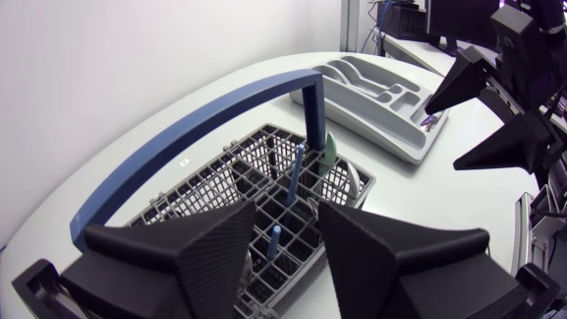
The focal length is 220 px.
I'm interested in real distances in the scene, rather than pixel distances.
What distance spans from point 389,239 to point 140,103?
0.665m

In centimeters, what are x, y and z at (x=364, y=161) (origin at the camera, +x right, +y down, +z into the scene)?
(14.2, 0.5, 37.6)

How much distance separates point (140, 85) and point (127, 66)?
0.069 meters

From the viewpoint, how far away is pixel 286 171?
0.209 metres

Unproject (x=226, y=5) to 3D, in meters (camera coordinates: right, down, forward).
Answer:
(-0.186, -0.491, 0.576)

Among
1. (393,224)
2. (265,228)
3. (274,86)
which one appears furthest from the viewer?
(265,228)

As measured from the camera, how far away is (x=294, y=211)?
18.6 cm

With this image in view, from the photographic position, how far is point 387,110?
16.26 inches

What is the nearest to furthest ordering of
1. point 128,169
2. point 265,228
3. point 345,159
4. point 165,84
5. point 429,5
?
point 128,169, point 265,228, point 345,159, point 165,84, point 429,5

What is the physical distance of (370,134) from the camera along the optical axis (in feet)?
1.270

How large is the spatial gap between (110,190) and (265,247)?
0.118 metres

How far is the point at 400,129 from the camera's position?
0.408 metres

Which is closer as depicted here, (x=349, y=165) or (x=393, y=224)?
(x=393, y=224)

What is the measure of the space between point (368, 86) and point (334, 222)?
1.840 feet

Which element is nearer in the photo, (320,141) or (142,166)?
(142,166)

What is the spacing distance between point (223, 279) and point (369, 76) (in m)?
0.664

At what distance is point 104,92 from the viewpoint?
41.8 cm

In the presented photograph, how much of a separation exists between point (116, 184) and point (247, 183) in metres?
0.133

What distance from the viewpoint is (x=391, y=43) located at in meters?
1.039

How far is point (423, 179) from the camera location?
335 mm

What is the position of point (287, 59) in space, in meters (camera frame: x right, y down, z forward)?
(0.014, -0.365, 0.761)

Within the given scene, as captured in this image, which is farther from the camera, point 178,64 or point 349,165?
point 178,64

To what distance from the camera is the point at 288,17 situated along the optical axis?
31.32 inches
